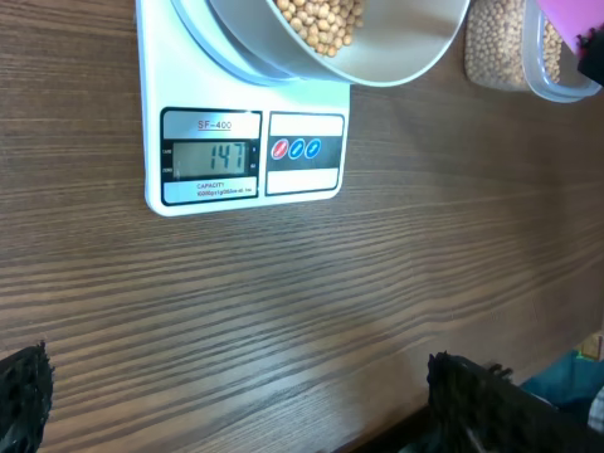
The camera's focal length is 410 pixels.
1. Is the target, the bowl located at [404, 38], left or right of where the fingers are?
Right
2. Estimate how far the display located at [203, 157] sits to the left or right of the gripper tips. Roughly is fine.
0.03 m to the left
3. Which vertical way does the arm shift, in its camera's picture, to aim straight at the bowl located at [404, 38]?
Up
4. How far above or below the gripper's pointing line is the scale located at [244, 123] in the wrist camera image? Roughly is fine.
0.02 m up
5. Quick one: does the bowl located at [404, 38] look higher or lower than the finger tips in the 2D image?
Higher
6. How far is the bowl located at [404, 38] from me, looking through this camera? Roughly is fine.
Around 0.23 m
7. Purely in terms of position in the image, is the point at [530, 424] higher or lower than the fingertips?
Lower
